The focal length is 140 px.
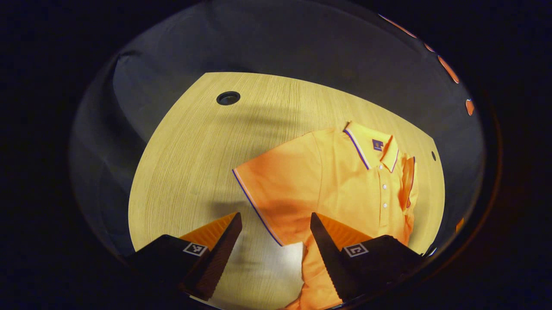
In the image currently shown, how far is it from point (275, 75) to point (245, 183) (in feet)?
1.13

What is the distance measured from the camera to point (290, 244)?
0.17m

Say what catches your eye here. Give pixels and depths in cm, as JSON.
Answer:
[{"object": "spread sleeve", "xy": [276, 189], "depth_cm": 20.5}, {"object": "orange polo shirt", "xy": [345, 185], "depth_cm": 20.9}]

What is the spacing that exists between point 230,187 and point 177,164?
11.0cm

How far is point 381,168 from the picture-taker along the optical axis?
0.770ft

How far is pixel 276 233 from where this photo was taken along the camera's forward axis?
6.88 inches

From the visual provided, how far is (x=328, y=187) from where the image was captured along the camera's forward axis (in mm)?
216

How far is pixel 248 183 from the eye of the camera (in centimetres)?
20.4

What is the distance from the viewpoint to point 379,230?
0.18 m

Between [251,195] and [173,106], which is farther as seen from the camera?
[173,106]

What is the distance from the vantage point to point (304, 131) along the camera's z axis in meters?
0.26

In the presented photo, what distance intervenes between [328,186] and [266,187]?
0.345 feet

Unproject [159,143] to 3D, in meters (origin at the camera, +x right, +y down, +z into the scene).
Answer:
(-0.242, -0.034, 0.209)

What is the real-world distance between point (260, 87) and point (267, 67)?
0.287ft

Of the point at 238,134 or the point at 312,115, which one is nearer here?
the point at 238,134

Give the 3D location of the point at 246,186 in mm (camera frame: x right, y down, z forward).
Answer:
(-45, 49, 201)

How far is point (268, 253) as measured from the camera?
162mm

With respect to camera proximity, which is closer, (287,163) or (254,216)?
(254,216)
